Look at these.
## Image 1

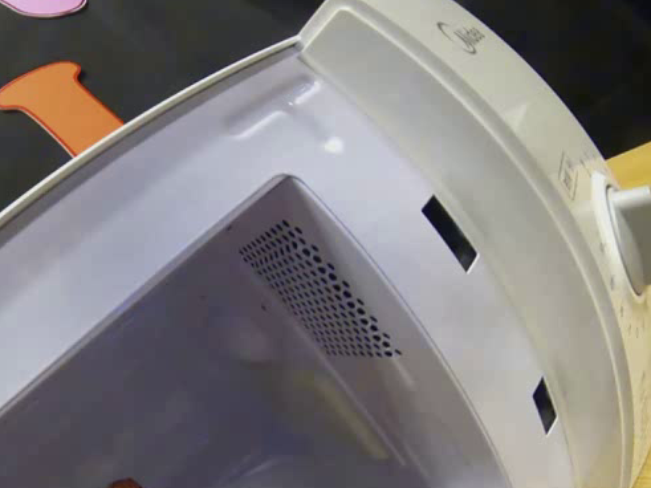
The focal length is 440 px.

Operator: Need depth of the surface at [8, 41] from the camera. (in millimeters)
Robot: 522
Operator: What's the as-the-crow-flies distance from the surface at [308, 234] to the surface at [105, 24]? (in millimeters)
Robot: 788
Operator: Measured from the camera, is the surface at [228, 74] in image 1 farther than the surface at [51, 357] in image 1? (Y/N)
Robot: Y
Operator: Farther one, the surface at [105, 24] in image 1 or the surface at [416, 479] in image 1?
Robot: surface at [105, 24] in image 1
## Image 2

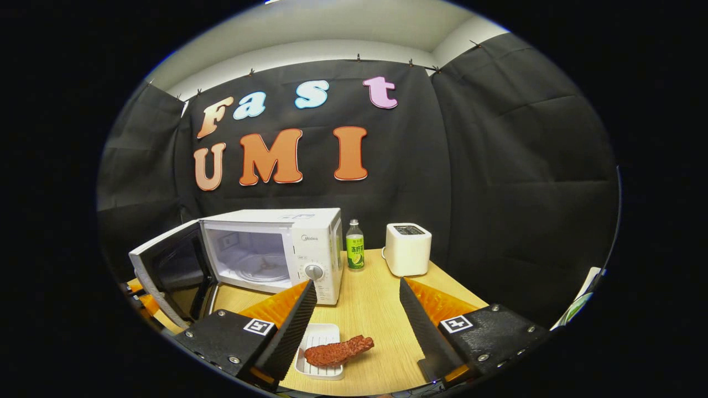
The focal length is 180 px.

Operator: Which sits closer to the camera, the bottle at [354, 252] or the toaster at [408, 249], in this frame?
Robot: toaster
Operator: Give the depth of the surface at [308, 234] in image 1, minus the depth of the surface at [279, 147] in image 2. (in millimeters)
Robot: -676
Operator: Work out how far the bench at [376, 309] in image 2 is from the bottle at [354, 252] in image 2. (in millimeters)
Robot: 264
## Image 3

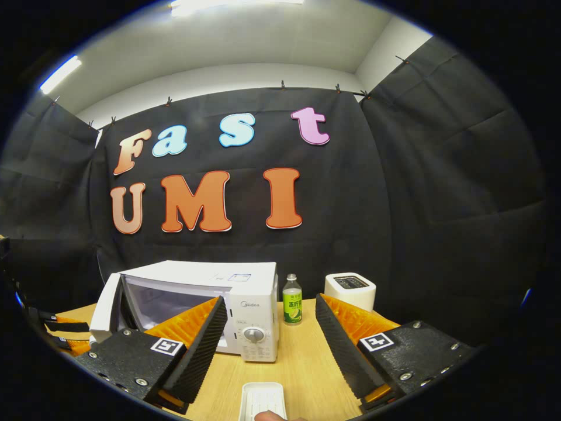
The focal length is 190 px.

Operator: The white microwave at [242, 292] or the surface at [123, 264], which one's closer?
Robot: white microwave at [242, 292]
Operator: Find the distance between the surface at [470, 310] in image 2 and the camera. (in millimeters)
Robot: 73
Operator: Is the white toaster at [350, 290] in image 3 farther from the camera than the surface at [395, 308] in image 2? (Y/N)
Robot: Y
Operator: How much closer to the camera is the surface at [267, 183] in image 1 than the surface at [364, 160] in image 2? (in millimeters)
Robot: 731
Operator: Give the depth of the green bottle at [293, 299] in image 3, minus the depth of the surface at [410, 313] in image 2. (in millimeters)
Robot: 425
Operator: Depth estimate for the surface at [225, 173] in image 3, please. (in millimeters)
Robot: 823
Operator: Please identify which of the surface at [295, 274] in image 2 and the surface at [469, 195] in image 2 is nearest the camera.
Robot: surface at [295, 274] in image 2
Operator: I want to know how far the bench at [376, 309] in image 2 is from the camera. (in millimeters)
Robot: 357
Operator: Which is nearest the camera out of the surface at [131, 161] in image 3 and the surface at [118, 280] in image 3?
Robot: surface at [118, 280] in image 3
